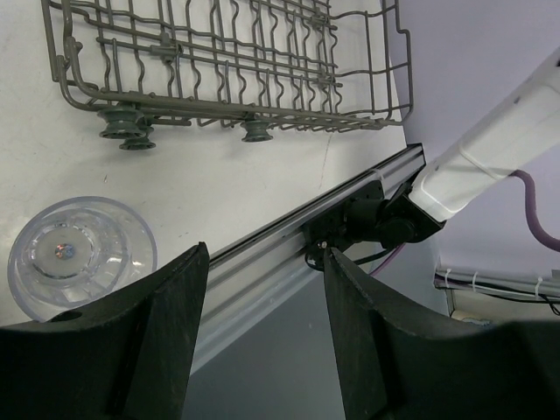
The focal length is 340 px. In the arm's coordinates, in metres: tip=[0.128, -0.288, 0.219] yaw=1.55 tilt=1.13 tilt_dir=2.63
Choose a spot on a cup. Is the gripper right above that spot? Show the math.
Cup: pixel (80, 257)
Spot straight below the gripper: (104, 237)
Gap right in the picture ~ -0.020 m
Gap up in the picture ~ -0.016 m
Picture right, in the arm's axes = (cos(yaw), sin(yaw)) = (cos(1.55), sin(1.55)) = (0.021, 1.000)
Picture up, in the arm's axes = (-sin(yaw), cos(yaw)) = (-1.000, 0.021)
Move = gap right * picture right + gap up * picture up = -0.020 * (0.021, 1.000) + (-0.016) * (-1.000, 0.021) = (0.016, -0.020) m
New position = tip + move = (0.128, -0.288) + (0.016, -0.020) = (0.144, -0.308) m
Distance to move = sqrt(0.016**2 + (-0.020)**2) = 0.026 m
Lined up (within 0.02 m)? 0.026 >= 0.02, so no
